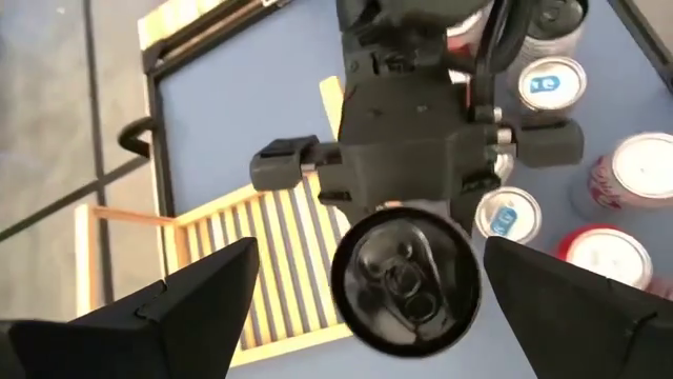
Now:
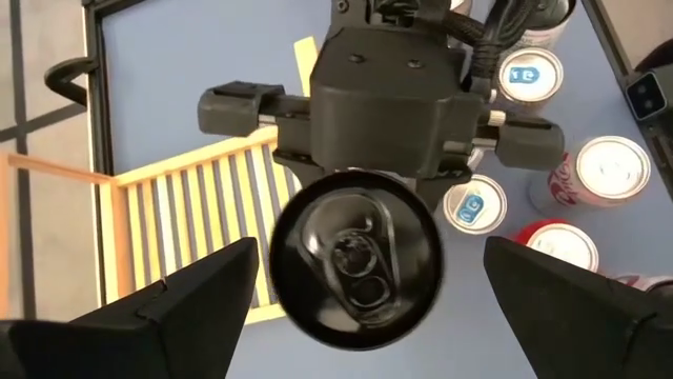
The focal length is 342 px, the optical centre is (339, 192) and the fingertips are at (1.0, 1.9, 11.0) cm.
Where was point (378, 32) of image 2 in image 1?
[386, 81]
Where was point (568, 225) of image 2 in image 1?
[612, 230]
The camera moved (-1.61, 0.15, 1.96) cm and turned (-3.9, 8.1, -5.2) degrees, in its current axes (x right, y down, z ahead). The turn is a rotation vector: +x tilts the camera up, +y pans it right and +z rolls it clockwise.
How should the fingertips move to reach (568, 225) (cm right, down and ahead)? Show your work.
Match in image 1: (612, 230)
Lens distortion: small
Corrected for the turn = (612, 230) rotated by (3.9, -8.1, 5.2) degrees = (536, 224)
Shift in x = 536 - 568 = -32 px
Pixels from centre = 536 - 339 = 197 px
Depth = (focal length × move right - pixels from centre × move ahead) / shift = (342 × (-1.61) - 197 × 1.96) / (-32) = (-550.62 - 386.12) / (-32) = -936.74 / (-32) = 29.3 cm
Right of the camera ≈ 19.9 cm
Down from the camera ≈ 2.9 cm
From the fingertips = (right, down, depth) - fingertips = (19.9, 2.9, 29.3) - (1.0, 1.9, 11.0) = (18.9, 1.0, 18.3) cm
Is that point where the fingertips would close? no
